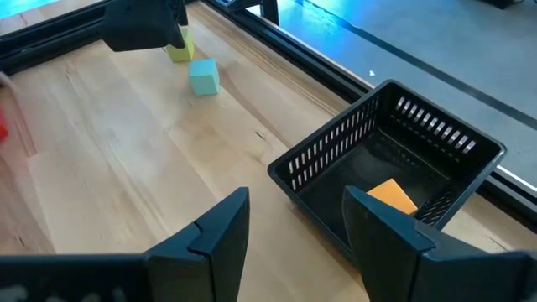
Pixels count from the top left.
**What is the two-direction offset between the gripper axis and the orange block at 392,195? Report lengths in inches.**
3.3 inches to the right, then 2.1 inches down

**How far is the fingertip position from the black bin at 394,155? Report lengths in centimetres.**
20.0 centimetres

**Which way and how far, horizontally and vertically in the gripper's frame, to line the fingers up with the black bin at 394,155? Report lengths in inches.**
4.4 inches to the right, then 1.7 inches down

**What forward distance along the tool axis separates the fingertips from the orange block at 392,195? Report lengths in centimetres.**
9.6 centimetres

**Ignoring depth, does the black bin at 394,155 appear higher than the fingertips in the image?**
yes

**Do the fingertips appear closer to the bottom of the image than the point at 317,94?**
yes

